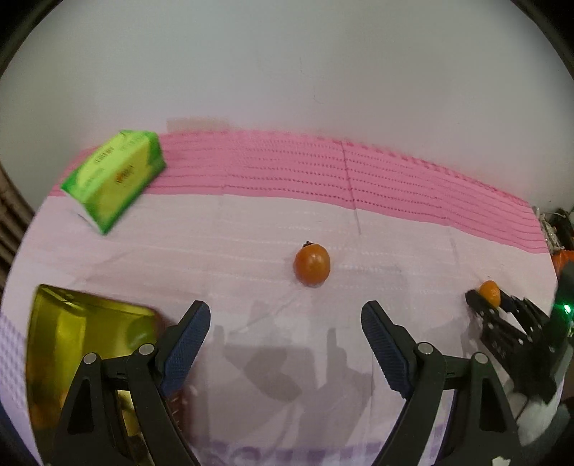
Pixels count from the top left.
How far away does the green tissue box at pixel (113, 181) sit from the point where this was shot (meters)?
Around 0.191 meters.
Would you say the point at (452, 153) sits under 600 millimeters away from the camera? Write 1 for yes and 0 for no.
1
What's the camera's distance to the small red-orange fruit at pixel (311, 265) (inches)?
Somewhere near 7.0 inches.
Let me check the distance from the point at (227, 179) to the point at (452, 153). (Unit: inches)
I'd say 15.9 inches.
